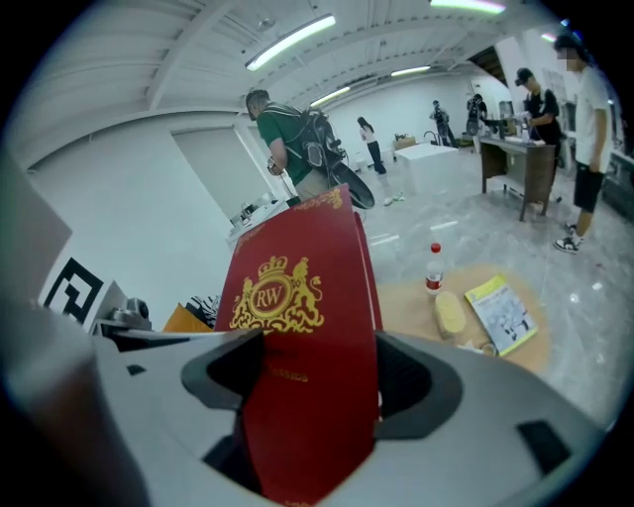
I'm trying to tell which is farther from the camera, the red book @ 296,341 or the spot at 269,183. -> spot at 269,183
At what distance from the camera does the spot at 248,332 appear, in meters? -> 0.095
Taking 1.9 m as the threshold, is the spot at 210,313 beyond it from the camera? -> No.
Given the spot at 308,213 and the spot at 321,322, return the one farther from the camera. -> spot at 308,213
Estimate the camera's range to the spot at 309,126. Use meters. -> 0.752
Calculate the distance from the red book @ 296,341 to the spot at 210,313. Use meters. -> 1.517
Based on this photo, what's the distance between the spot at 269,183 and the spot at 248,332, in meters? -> 3.484
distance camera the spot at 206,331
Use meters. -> 0.996
